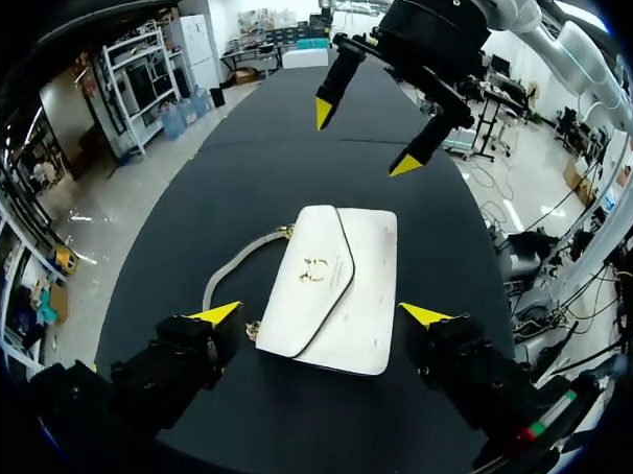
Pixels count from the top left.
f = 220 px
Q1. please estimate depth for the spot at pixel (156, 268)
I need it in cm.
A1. 31.6 centimeters

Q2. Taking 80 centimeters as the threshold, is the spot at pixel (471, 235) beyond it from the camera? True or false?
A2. false

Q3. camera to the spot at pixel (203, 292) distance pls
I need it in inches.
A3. 11.4 inches

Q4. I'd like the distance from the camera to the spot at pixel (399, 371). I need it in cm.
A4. 21.6 centimeters

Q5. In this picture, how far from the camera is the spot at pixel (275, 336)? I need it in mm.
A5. 207 millimeters

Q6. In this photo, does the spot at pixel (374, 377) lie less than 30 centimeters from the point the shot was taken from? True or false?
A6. true

